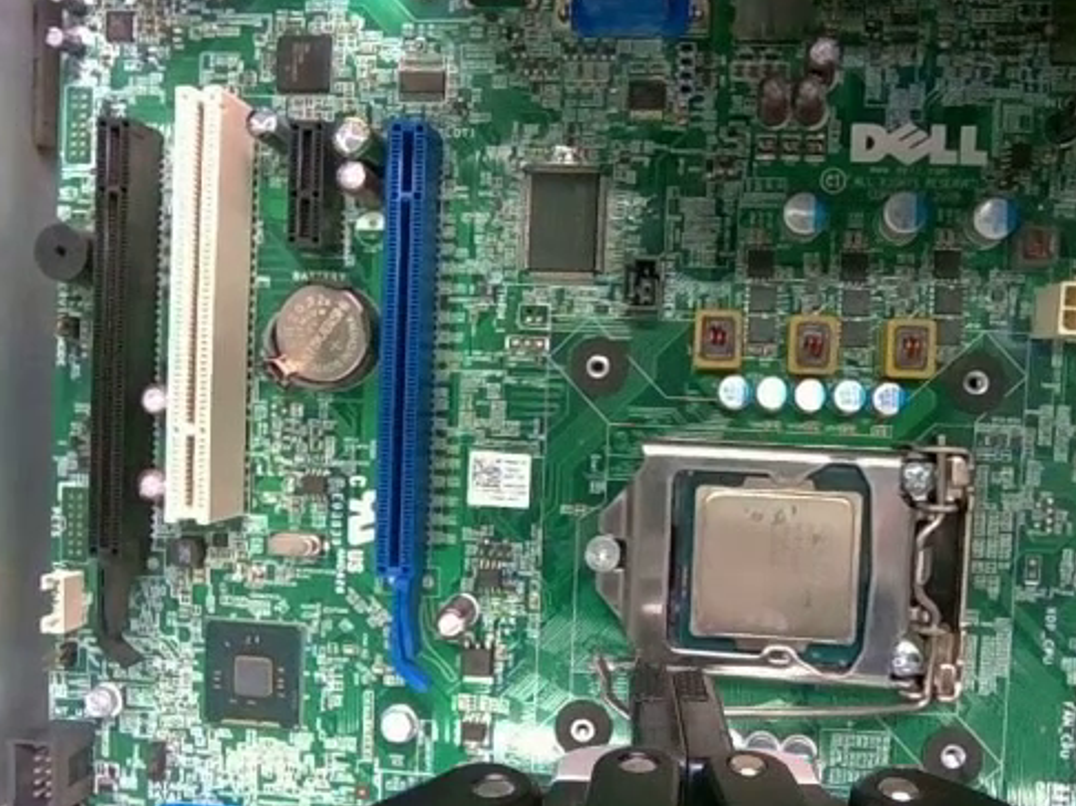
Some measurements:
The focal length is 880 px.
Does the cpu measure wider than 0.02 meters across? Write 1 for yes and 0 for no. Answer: 1
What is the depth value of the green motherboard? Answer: 0.181 meters
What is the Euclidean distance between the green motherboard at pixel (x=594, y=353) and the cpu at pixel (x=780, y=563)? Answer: 0.057 meters
